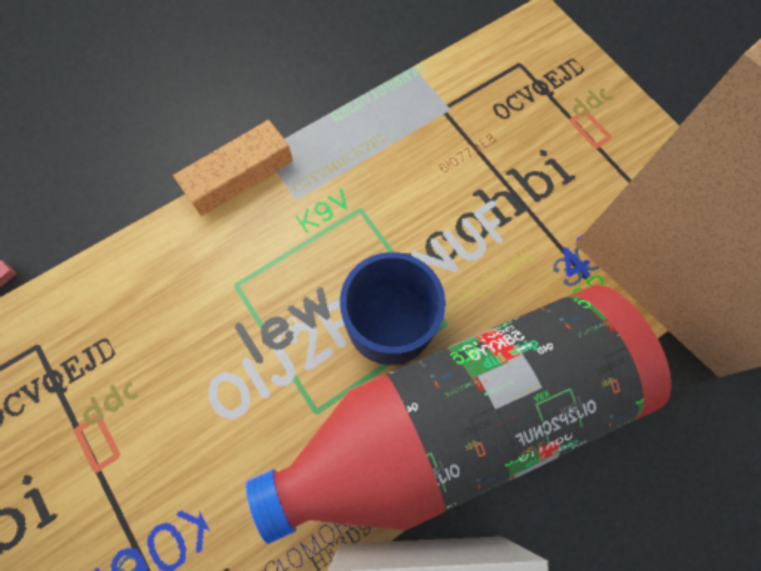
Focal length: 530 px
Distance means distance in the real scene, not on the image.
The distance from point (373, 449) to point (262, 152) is 19.6 centimeters.
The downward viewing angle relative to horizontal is 71°.
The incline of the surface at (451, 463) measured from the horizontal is 26°.
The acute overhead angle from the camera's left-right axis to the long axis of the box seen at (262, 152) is 36°.
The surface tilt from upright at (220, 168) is 90°.
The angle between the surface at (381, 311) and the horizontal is 0°.
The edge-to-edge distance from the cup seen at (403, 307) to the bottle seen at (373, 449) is 0.5 centimeters.
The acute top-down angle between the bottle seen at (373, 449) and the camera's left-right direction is 23°.
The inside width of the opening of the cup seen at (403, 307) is 4.8 centimeters.
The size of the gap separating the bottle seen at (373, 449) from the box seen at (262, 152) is 14.8 centimeters.
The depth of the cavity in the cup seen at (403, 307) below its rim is 3.9 centimeters.
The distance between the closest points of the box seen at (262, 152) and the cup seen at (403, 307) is 9.7 centimeters.
